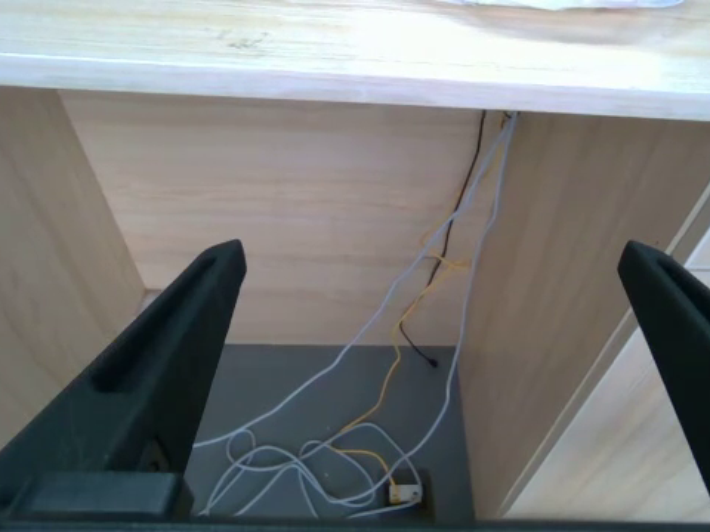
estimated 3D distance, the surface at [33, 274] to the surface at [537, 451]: 77.5 cm
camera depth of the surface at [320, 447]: 107.3 cm
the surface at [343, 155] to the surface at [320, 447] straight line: 62.9 cm
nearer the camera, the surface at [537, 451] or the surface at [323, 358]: The surface at [537, 451]
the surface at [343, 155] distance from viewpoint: 84.6 cm
